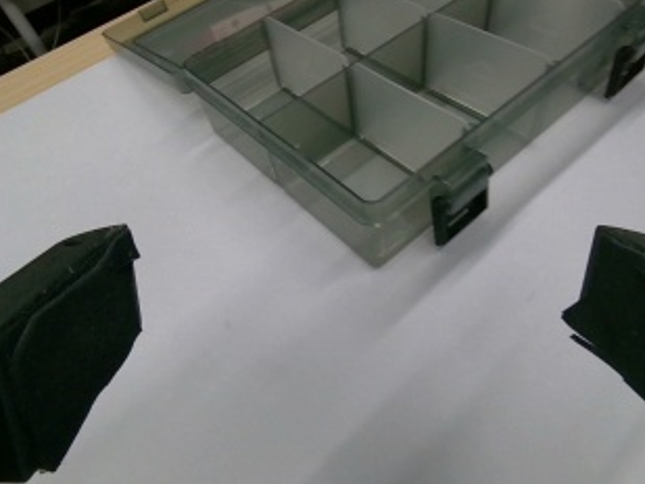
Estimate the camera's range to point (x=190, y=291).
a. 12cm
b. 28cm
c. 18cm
c.
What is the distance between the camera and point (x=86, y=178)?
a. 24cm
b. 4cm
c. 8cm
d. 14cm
a.
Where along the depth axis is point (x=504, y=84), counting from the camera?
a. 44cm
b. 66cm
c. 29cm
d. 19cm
d.
